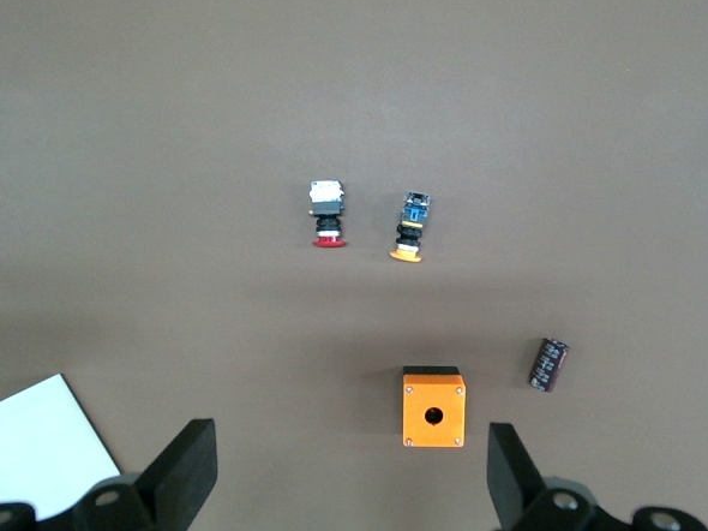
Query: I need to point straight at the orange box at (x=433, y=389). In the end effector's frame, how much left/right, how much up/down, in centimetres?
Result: Move 6.9 centimetres to the right and 12.9 centimetres down.
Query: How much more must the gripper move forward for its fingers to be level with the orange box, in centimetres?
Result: 36.6 centimetres more.
